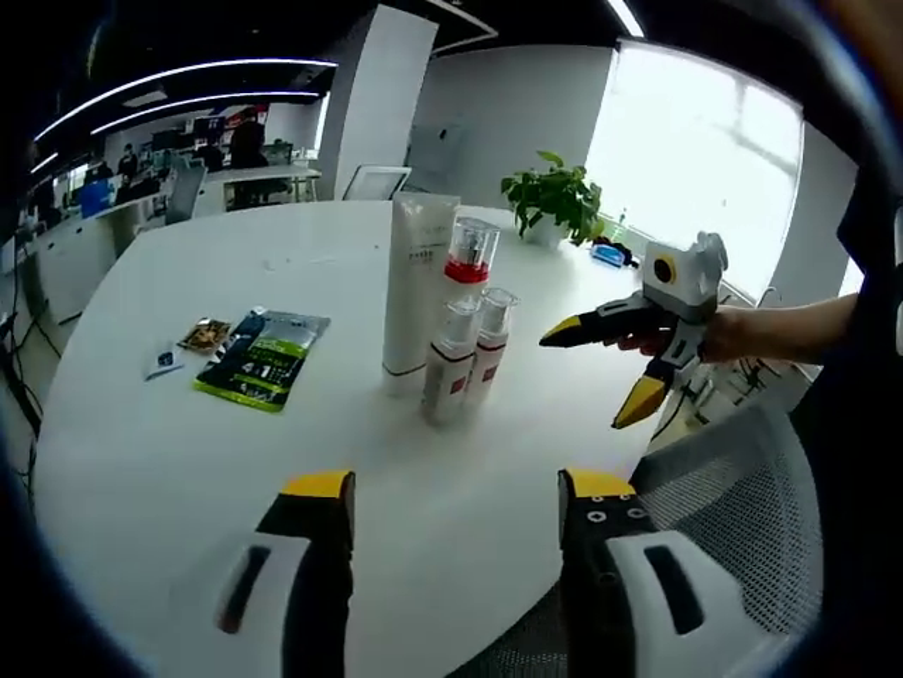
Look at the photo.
- How wide do my fingers need to spread to hold the small bottle located at (449, 360) in inches? Answer in a sentence.
- From the image, the width of the small bottle located at (449, 360) is estimated at 1.4 in.
- What is the distance between the camera and the small bottle located at (449, 360) in inches? Answer in a sentence.
- The distance from the camera to the small bottle located at (449, 360) is 8.7 in.
